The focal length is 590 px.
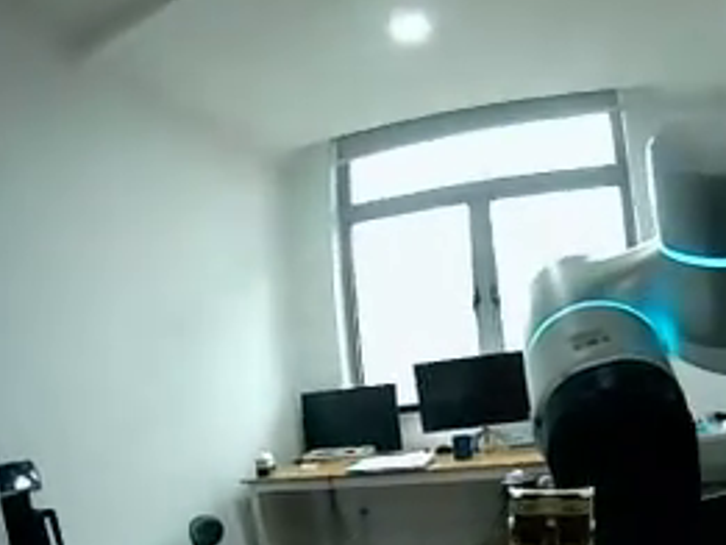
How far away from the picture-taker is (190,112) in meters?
2.93

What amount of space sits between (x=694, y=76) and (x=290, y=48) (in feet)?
6.53

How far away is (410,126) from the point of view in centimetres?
341.2

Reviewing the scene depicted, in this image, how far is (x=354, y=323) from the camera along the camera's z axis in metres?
3.50

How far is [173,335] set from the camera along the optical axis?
2618 millimetres

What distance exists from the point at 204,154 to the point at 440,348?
67.08 inches

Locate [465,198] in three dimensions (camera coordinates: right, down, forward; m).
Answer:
(0.558, -0.421, 3.277)

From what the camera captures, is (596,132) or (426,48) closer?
(426,48)

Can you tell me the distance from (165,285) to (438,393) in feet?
4.65

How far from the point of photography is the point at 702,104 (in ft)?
8.92

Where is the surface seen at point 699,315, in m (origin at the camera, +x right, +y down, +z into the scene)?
(0.210, 0.020, 0.327)

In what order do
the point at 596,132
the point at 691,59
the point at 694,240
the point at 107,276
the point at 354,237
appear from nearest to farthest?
the point at 694,240, the point at 107,276, the point at 691,59, the point at 596,132, the point at 354,237

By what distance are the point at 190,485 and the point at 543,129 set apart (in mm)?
2555

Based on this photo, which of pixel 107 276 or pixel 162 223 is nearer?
pixel 107 276

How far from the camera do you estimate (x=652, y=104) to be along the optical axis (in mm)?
2835

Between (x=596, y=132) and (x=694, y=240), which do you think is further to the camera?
(x=596, y=132)

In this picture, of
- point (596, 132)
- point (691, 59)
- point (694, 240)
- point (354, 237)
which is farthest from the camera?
point (354, 237)

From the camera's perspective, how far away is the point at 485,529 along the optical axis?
272.8 cm

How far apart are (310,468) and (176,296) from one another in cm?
105.6

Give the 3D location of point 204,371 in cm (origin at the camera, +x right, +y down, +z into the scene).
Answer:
(-78.1, 42.7, 276.1)

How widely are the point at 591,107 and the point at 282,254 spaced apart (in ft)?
6.37

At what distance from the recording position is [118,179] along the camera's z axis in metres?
2.44

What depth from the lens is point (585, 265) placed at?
0.41m
